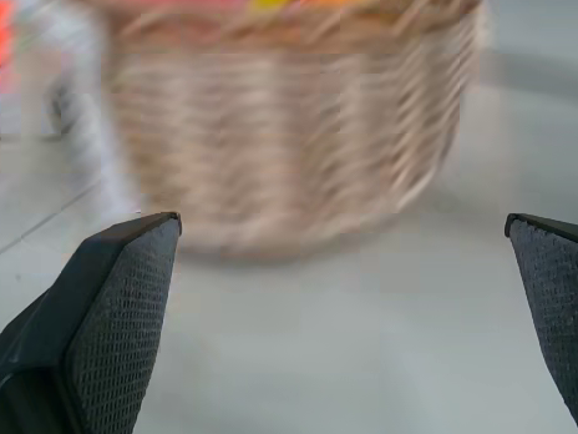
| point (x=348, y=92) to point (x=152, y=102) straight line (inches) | 2.8 |
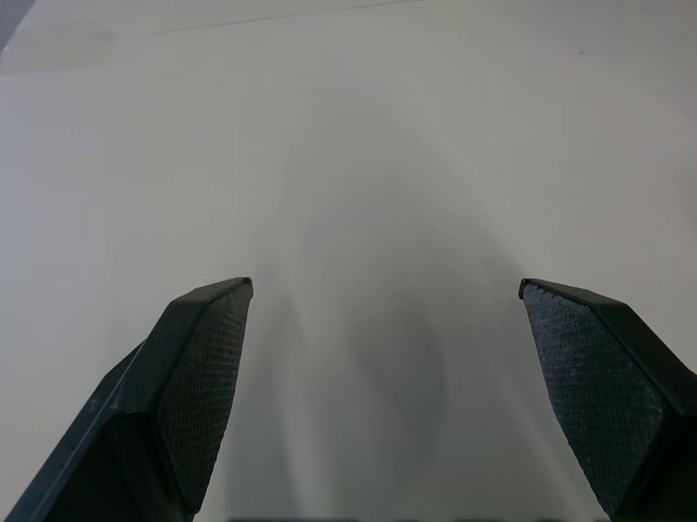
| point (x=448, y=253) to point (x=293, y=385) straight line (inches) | 2.5 |
